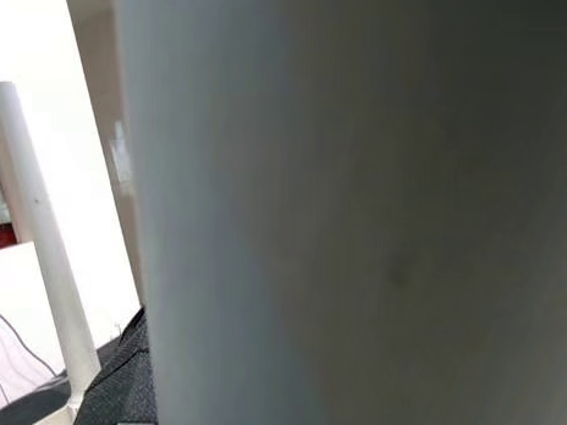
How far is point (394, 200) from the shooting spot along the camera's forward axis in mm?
46

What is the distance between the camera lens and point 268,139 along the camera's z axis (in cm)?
4.6

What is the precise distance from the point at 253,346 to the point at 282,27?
0.032 metres

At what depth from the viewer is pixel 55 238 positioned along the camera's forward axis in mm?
546

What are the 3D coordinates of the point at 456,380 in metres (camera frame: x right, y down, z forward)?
(0.018, 0.018, 0.053)

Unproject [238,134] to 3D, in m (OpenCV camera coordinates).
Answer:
(-0.004, -0.007, 0.047)

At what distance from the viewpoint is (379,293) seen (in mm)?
49

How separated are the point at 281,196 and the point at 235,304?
13 mm

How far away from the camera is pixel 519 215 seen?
0.047m

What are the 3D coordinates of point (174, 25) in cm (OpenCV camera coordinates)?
(-1.0, -1.7, 4.6)

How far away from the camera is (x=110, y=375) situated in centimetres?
7.4

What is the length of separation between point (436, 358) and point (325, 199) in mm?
21

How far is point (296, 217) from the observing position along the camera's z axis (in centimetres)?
4.8

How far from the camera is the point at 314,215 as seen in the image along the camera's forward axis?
4.7 cm

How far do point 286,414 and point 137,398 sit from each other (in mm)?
25

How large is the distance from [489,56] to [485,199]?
0.012 m

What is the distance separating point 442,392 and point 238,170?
0.105ft

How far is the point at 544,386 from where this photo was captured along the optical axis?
56mm
